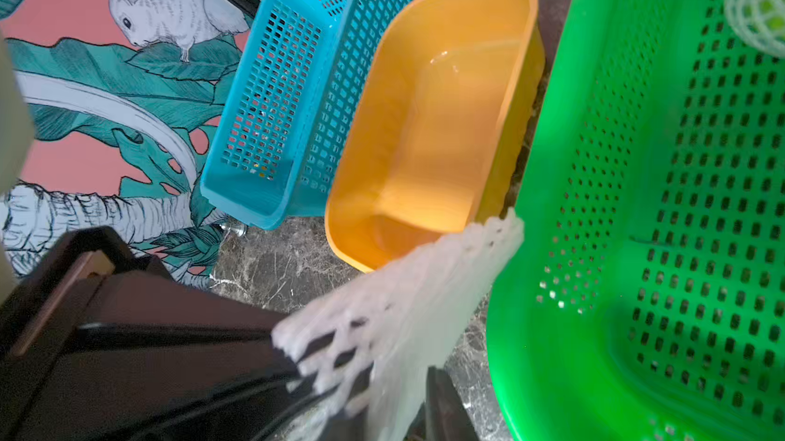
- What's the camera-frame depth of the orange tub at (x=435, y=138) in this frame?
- 32.4 centimetres
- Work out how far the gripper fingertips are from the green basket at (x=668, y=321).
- 17.8 centimetres
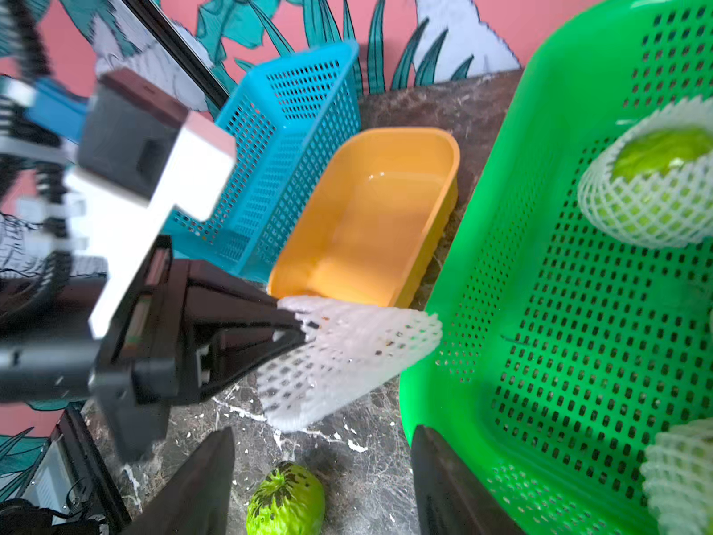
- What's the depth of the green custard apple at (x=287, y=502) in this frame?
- 25.4 centimetres
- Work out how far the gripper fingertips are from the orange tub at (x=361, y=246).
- 30.9 centimetres
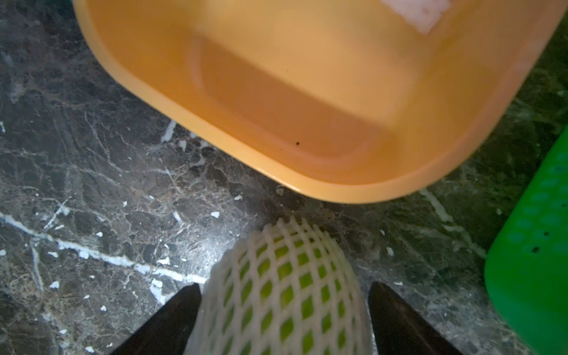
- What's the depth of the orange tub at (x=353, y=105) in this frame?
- 12.4 centimetres
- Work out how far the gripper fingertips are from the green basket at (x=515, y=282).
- 11.0 centimetres
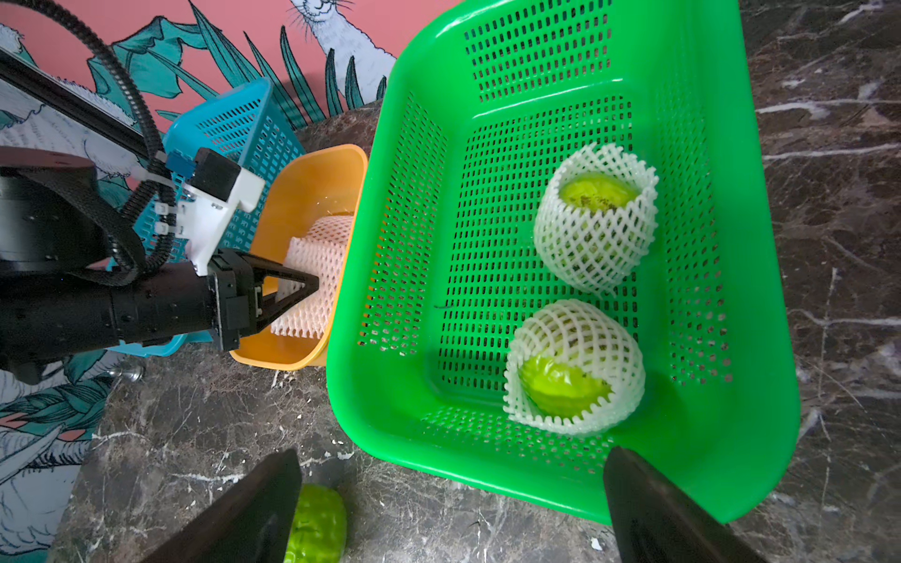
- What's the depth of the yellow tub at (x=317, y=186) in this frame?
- 43.2 centimetres
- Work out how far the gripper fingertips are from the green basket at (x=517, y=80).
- 36.0 centimetres
